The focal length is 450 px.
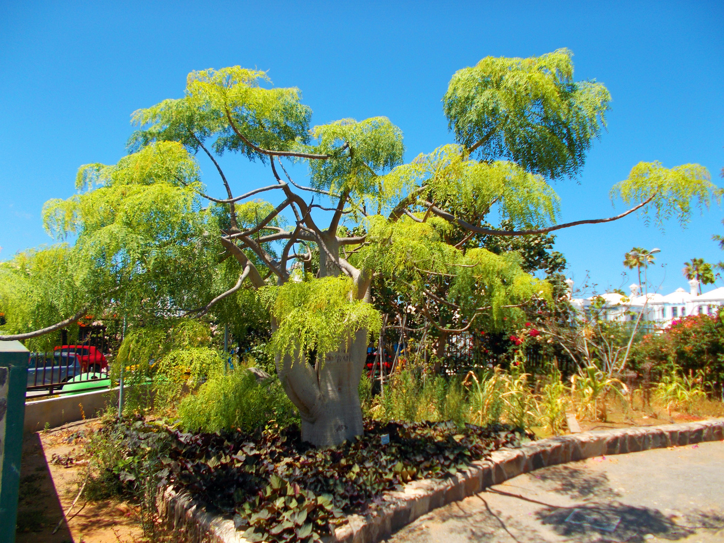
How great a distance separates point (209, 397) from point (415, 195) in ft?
10.7

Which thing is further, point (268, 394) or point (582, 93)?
point (268, 394)

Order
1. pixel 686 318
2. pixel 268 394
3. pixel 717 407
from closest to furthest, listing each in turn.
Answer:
pixel 268 394
pixel 717 407
pixel 686 318

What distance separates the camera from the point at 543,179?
3.94 metres

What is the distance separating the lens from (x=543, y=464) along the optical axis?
535 centimetres

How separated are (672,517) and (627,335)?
561cm

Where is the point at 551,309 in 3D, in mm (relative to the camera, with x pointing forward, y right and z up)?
(8672, 3628, -726)

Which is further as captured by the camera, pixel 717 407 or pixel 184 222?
pixel 717 407

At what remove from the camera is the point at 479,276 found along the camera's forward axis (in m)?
5.37

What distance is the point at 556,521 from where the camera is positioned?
3.96 meters

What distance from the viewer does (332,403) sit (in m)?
5.08

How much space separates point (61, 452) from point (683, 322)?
10.9 meters

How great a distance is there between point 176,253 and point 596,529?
13.6ft

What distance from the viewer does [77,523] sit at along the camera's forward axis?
12.7 feet

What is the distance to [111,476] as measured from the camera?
14.8 ft

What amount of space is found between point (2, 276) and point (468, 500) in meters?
4.77

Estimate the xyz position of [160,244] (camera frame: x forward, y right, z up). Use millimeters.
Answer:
(3543, -1576, 210)

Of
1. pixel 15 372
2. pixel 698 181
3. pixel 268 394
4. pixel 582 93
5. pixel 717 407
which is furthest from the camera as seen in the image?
pixel 717 407

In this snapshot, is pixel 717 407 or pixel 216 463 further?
pixel 717 407

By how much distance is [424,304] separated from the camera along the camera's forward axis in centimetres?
646

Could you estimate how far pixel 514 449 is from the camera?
5.27 meters

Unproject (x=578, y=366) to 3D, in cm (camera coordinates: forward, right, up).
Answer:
(810, 387, -169)

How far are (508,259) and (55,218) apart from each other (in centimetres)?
497
